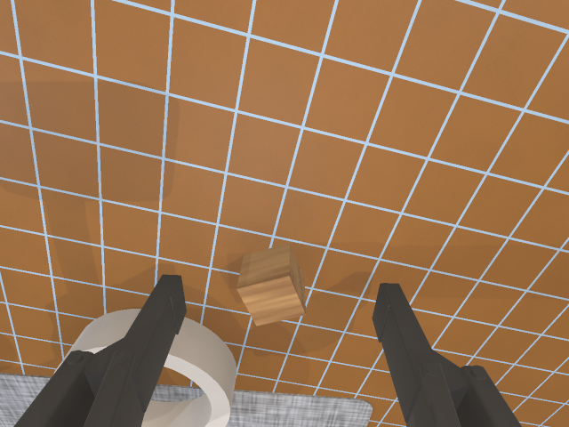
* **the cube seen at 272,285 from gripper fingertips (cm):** 1.8
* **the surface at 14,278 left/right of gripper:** left
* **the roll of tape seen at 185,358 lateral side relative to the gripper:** left
